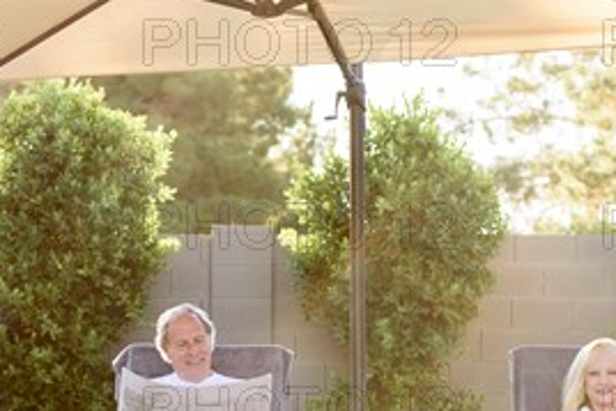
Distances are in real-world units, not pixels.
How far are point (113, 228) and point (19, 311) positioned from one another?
0.77 metres

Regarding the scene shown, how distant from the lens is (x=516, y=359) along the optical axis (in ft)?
25.8

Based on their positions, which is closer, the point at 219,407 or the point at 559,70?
the point at 219,407

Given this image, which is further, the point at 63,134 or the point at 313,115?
the point at 313,115

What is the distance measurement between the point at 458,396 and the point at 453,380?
0.54 ft

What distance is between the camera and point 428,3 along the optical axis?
28.0ft

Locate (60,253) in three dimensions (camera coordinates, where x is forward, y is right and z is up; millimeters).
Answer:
(13016, -1523, -299)

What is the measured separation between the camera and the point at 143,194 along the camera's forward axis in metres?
13.2

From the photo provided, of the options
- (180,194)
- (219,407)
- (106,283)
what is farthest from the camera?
(180,194)

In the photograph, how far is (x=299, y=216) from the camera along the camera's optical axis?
1302 cm

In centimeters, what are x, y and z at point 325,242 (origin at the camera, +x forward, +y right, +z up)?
(1295, 11, -23)

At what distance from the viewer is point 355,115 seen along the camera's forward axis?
789cm

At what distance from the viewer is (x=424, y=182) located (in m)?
12.9

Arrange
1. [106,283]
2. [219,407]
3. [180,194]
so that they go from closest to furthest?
[219,407] < [106,283] < [180,194]

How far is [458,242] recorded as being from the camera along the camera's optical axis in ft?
42.5

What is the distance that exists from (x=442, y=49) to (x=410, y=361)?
14.0 ft

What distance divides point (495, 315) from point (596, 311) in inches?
25.4

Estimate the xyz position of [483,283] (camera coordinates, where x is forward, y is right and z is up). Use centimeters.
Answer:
(1304, 109, -48)

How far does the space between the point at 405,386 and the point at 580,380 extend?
523 centimetres

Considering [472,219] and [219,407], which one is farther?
[472,219]

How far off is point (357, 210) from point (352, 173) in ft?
0.46

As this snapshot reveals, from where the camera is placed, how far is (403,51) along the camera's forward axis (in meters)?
9.21

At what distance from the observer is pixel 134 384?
7.79m
